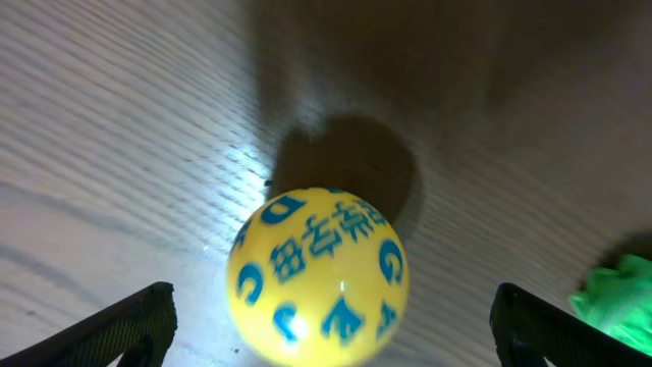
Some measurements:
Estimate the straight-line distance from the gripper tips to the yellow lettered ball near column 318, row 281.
0.007 m.
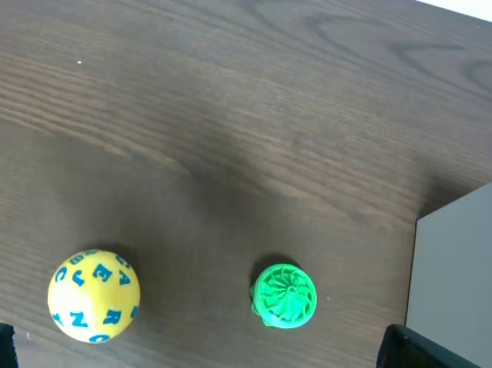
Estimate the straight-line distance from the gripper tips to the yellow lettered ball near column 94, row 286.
0.171 m.
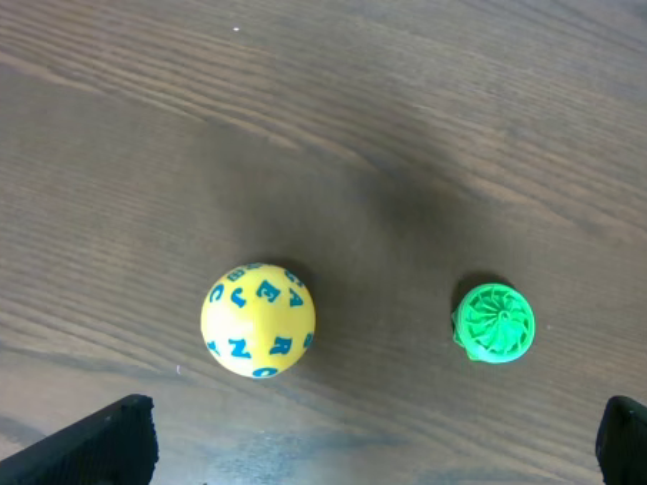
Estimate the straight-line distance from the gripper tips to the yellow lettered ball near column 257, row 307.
0.164 m.
